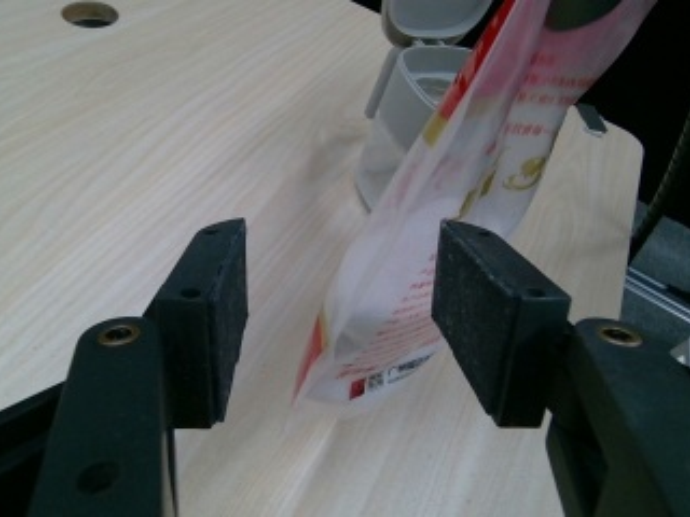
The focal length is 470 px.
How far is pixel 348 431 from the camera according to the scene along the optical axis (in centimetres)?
24.5

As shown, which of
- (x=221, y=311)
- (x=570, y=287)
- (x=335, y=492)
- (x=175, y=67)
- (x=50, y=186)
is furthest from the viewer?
(x=175, y=67)

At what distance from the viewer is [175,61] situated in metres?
0.403

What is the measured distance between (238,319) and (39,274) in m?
0.213

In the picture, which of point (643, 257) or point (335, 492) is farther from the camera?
point (643, 257)

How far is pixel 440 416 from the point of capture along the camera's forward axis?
0.264m

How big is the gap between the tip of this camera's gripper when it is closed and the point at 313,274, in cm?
19.0

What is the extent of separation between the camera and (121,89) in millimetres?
362

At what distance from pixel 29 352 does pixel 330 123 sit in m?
0.282

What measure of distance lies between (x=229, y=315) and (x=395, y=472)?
0.184 metres

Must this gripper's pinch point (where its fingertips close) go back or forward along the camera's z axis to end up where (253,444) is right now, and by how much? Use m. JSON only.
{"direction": "forward", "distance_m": 0.117}

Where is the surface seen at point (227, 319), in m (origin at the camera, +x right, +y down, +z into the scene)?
(-0.023, 0.012, 0.089)

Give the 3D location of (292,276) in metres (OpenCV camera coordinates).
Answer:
(-0.034, 0.012, 0.296)

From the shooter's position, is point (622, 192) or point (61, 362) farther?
point (622, 192)

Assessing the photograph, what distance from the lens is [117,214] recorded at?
0.950ft

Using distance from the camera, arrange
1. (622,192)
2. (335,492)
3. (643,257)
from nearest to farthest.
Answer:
(335,492) < (622,192) < (643,257)

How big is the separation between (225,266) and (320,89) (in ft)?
1.227

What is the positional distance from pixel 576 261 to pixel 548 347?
321 millimetres

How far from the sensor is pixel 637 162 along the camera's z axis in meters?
0.485

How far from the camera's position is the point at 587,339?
0.251 feet

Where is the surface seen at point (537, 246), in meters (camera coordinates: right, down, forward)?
(0.147, -0.009, 0.371)

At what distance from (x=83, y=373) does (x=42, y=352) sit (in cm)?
20.5

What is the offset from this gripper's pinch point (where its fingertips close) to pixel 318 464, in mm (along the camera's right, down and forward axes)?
(-16, 100, 120)

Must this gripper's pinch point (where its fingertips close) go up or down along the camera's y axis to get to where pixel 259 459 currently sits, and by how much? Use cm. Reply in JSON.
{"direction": "down", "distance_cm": 9.6}

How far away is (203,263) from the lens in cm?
9.0

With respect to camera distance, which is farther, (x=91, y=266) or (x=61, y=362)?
(x=91, y=266)

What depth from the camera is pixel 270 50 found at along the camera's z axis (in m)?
0.450
